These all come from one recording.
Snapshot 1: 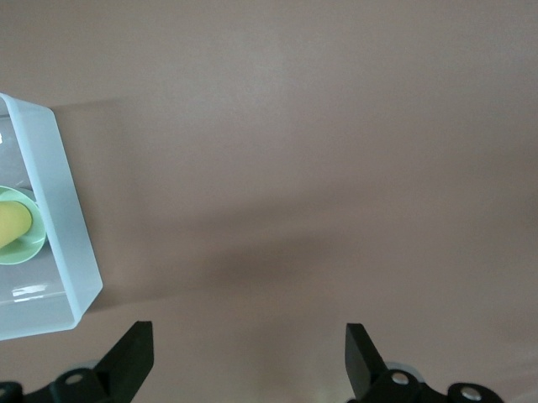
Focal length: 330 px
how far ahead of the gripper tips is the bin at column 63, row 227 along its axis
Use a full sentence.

Moving straight along its axis, the tool tip reaches the level of the bin at column 63, row 227 after 0.296 metres.

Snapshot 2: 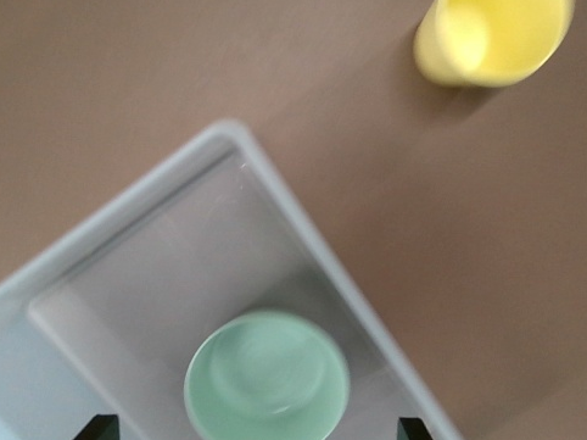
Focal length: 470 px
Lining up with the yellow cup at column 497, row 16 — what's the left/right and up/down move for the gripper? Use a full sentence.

You point straight at the yellow cup at column 497, row 16 after moving 0.155 metres right and 0.208 metres up.

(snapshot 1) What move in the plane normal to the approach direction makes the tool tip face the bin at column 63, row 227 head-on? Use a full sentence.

Lining up the fingers on the bin at column 63, row 227 means moving them 0.286 metres left and 0.004 metres up.

